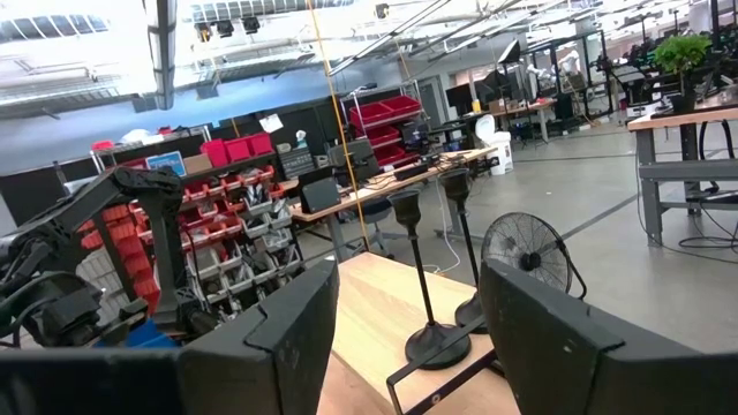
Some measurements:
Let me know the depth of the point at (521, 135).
It's 584.3 centimeters away.
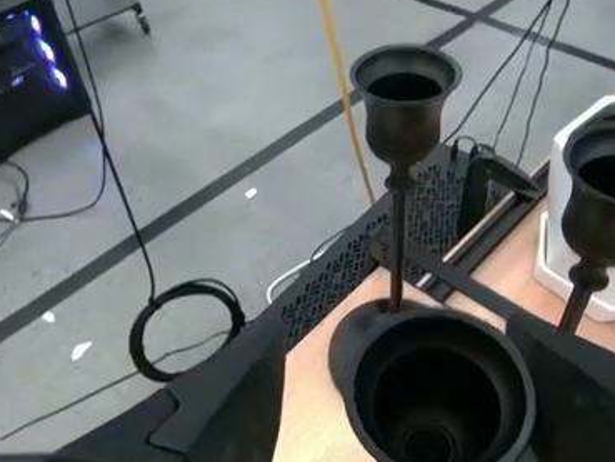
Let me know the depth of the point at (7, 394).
It's 143.0 centimeters away.
